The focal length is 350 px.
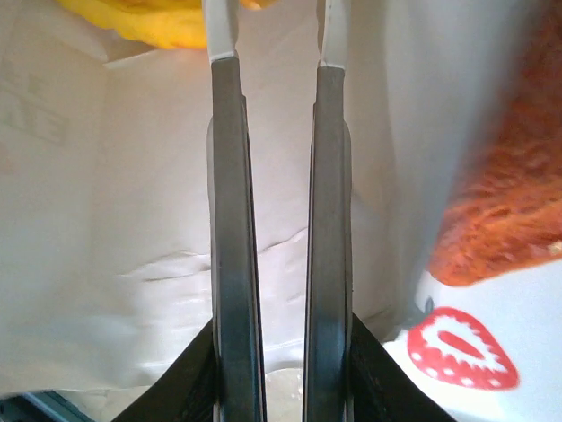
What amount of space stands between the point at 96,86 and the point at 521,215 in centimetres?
28.2

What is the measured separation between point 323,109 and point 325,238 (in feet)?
0.11

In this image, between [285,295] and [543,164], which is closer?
[543,164]

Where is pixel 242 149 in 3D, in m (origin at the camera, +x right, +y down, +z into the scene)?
(-0.009, -0.015, 0.087)

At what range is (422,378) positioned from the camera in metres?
0.21

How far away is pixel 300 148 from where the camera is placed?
22.8 cm

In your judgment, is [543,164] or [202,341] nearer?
[202,341]

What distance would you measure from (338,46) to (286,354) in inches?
8.43

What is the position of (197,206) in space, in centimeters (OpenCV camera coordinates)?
(-5.7, -0.3, 24.2)

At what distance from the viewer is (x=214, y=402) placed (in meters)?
0.08

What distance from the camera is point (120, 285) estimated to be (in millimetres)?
288

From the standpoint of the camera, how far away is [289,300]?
0.800ft

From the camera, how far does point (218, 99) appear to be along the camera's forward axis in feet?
0.29

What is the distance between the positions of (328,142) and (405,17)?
0.15 meters

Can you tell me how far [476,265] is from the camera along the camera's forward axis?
0.17 metres

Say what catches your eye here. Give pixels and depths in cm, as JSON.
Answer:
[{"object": "reddish-brown loaf", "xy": [521, 177], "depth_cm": 14.5}, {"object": "printed strawberry", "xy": [458, 347], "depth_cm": 20.3}]

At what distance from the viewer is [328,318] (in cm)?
7.7
